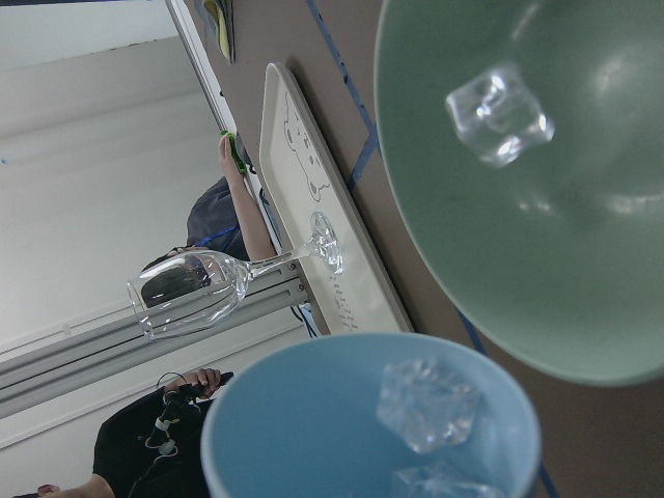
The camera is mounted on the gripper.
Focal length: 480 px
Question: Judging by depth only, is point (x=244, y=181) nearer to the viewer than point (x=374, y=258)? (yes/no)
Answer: No

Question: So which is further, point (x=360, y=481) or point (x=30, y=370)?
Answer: Point (x=30, y=370)

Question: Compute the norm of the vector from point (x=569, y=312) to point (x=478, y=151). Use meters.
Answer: 0.075 m

